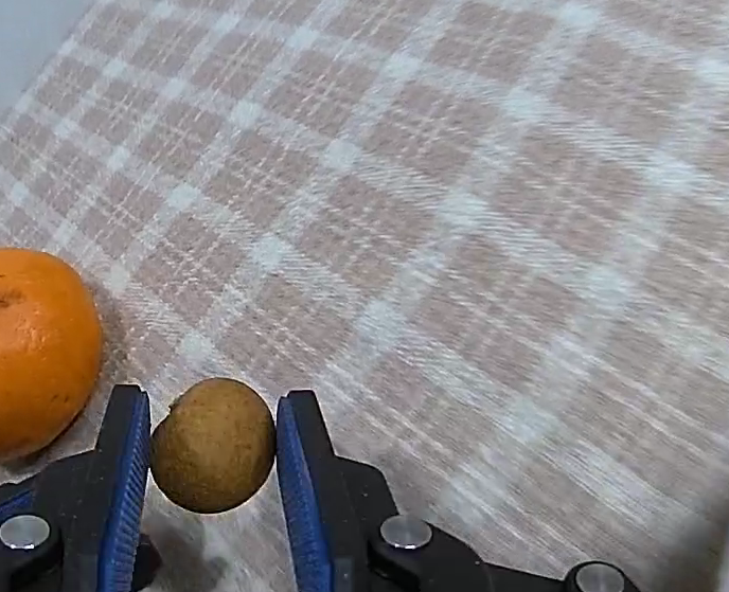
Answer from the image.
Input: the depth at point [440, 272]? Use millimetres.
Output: 177 mm.
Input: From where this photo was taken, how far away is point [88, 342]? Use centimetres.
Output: 19.3 cm.
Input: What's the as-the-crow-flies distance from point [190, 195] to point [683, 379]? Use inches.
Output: 6.8 in.
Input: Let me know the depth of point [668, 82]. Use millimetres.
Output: 170 mm.
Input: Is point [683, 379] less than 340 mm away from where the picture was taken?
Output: Yep.
